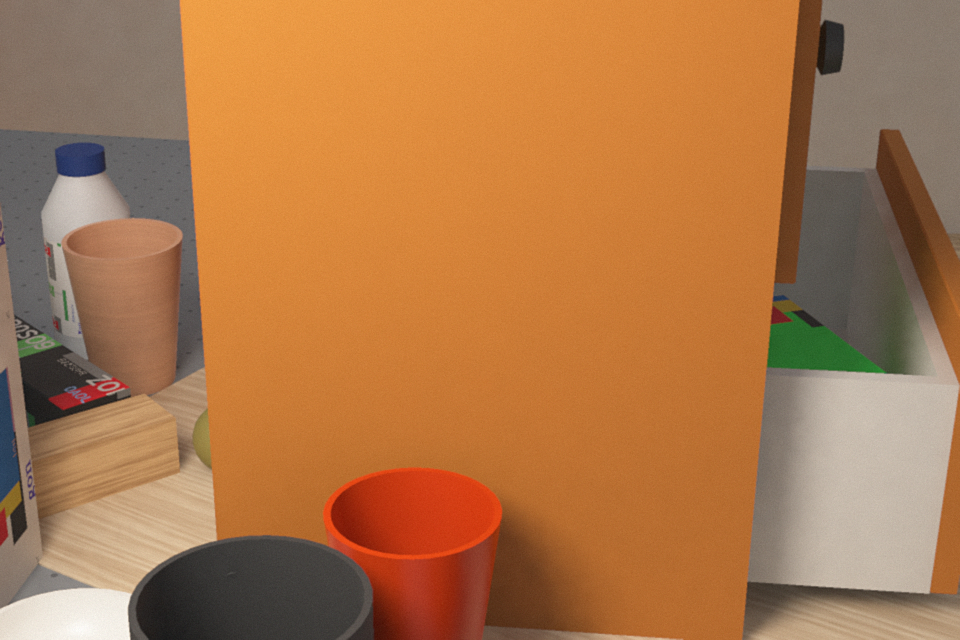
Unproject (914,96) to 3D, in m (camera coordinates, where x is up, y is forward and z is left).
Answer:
(0.521, 3.682, -1.014)

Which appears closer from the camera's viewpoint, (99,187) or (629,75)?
(629,75)

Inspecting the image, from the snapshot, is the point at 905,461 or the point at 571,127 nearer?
the point at 571,127

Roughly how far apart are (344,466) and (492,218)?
0.455ft

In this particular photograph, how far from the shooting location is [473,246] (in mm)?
664

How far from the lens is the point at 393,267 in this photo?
0.672 m

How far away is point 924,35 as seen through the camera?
11.892 feet

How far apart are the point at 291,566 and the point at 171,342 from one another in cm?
35.5

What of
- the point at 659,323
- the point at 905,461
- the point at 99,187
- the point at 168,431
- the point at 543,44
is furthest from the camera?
the point at 99,187

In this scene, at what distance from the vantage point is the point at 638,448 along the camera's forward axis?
693 mm

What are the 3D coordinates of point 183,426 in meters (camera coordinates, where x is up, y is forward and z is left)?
(-0.062, 0.921, 0.173)

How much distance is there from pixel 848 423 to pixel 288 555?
258 mm

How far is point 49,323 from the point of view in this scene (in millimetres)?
1057

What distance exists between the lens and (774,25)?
24.14 inches

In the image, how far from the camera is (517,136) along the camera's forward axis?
0.642m

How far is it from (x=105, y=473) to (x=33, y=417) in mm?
77

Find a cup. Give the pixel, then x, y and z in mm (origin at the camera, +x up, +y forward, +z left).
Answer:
(128, 298), at (13, 924, 206)

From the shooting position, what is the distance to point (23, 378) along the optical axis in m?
0.890
